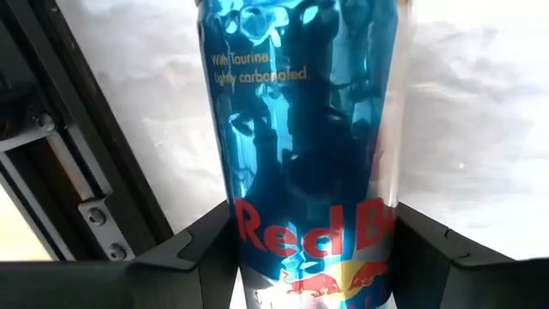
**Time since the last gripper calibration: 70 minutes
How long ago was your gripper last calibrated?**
70 minutes ago

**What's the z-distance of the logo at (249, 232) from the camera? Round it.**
The photo places the logo at (249, 232) at a depth of 7 centimeters.

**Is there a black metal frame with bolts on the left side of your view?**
Yes, a black frame with bolts is on the left.

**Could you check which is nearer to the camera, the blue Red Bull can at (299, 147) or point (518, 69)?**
When the blue Red Bull can at (299, 147) and point (518, 69) are compared by distance to the camera, the closer is the blue Red Bull can at (299, 147).

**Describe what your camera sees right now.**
A shiny blue and silver Red Bull can is between your black gripper fingers. Behind it is a white, slightly wrinkled-looking surface, and a dark metal frame with bolts runs along the left side.

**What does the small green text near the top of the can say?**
The text is yellowish, not green; it says "With Taurine, Lightly carbonated".

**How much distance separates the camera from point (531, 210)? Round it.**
The range from the camera to point (531, 210) is 10 centimeters.

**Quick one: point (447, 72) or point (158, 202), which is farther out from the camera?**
Depth comparison of point (158, 202) and point (447, 72): the farther is point (158, 202).

